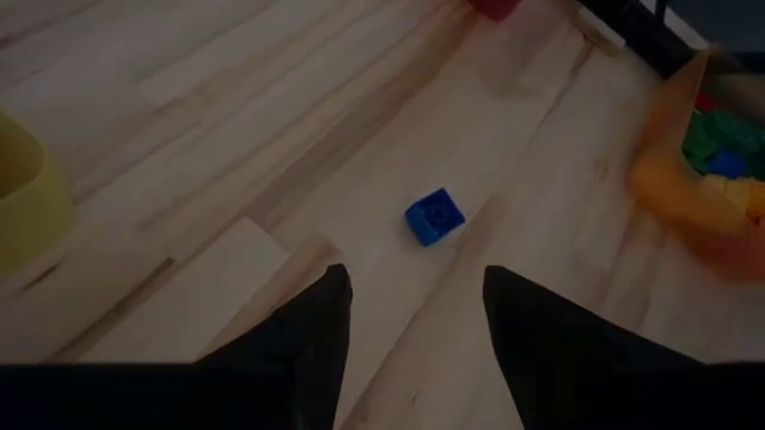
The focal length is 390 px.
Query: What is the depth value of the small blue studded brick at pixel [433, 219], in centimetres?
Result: 28.9 cm.
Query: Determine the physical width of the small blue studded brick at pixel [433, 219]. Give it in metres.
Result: 0.039 m or so.
